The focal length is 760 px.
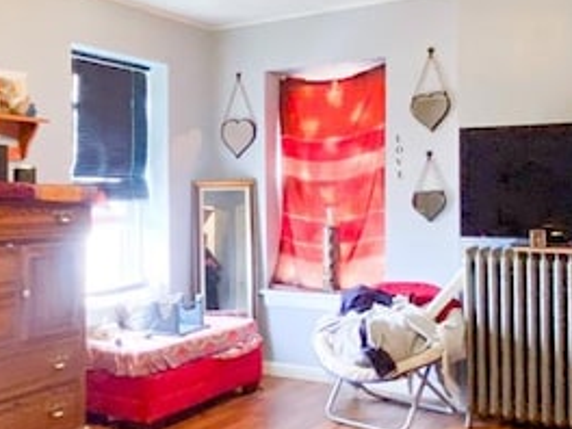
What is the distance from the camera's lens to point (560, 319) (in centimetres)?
396

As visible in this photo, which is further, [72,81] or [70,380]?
[72,81]

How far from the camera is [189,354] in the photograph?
4250mm

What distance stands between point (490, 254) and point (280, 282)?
166 cm

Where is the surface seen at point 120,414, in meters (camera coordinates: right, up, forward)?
(-0.90, -1.08, 4.02)

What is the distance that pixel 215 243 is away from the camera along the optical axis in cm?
532

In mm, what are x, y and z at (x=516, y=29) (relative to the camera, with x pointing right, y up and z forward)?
(1234, 1000, 4286)

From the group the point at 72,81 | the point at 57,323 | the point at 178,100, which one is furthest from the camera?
the point at 178,100

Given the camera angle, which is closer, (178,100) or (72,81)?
(72,81)

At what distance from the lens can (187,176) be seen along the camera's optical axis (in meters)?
5.22

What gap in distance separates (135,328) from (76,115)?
1.32 metres

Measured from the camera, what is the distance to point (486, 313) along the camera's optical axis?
4148 mm

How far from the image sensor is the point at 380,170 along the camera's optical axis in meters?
4.99

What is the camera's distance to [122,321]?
4.58 meters

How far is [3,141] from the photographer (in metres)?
3.72

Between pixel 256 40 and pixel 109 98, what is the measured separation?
3.86 feet

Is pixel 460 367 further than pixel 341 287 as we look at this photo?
No

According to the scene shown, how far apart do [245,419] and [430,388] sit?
3.65ft

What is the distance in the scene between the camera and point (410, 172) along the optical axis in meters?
4.77

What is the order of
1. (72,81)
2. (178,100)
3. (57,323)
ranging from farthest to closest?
(178,100), (72,81), (57,323)

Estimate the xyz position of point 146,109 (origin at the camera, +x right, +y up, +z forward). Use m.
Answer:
(-0.94, 0.70, 5.03)

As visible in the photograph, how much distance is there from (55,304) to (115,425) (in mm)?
966

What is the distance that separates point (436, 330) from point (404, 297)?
37 centimetres
